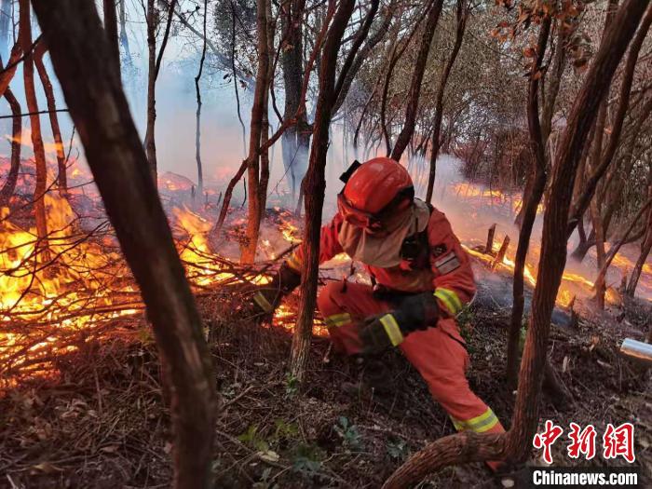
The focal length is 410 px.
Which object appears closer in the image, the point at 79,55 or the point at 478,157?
the point at 79,55

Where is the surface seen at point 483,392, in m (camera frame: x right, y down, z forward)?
(1.30, 1.22, 3.35)

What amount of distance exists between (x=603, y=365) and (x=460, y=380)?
76.8 inches

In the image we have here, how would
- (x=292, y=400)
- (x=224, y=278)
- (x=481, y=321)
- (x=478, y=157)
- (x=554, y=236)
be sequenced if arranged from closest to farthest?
(x=554, y=236), (x=292, y=400), (x=224, y=278), (x=481, y=321), (x=478, y=157)

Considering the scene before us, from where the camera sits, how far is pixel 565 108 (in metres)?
8.20

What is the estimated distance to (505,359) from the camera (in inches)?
146

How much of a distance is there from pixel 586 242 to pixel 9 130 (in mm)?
15751

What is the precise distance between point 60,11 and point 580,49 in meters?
2.80

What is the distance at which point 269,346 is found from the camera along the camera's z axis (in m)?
3.07

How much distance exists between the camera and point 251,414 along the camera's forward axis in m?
2.46

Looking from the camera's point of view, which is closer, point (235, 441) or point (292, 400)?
point (235, 441)

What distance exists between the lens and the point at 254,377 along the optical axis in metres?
2.77

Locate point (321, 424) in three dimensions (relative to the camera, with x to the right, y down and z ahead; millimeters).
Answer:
(-26, 1119, 2523)

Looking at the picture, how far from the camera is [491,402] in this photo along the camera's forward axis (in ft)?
10.8

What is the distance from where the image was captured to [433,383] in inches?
117

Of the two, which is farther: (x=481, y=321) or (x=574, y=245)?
(x=574, y=245)

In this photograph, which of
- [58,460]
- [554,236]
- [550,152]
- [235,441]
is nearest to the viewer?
[554,236]

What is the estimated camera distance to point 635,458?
3.00 meters

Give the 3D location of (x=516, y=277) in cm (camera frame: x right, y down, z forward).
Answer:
(150, 26, 319)

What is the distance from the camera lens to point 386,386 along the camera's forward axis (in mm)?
3107

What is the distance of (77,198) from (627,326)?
8479 millimetres

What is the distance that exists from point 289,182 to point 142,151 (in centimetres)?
1270

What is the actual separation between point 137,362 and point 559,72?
3.80m
